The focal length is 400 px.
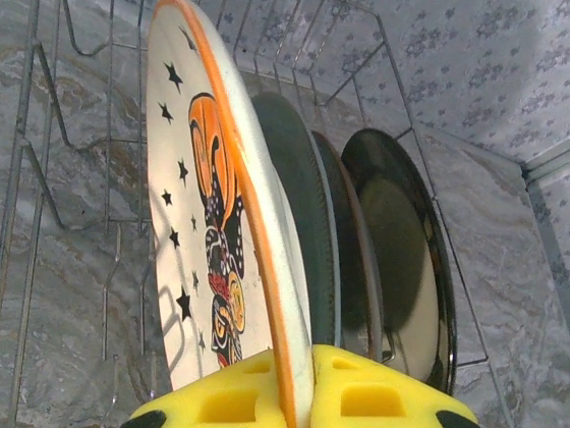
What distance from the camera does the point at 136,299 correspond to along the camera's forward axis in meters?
0.319

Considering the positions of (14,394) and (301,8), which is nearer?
(14,394)

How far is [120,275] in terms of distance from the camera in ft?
1.055

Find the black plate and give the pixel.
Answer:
(402,248)

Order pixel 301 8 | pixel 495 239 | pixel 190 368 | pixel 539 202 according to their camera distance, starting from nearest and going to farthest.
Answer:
pixel 190 368 < pixel 301 8 < pixel 495 239 < pixel 539 202

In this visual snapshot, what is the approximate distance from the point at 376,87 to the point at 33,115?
0.429 meters

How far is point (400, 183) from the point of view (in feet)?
0.756

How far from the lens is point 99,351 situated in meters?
0.293

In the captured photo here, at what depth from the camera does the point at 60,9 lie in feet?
1.312

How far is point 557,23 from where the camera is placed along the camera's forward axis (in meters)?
0.477

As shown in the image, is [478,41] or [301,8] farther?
[478,41]

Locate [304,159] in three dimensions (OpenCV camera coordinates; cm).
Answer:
(0.9, -2.3, 17.1)

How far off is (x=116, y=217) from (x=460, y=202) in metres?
0.457

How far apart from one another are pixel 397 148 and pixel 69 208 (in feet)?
0.855

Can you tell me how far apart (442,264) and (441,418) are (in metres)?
0.146

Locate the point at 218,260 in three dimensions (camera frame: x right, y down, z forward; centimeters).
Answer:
(-2.8, 1.9, 16.7)

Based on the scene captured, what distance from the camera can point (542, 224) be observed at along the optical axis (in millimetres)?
706

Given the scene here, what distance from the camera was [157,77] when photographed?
18.4cm
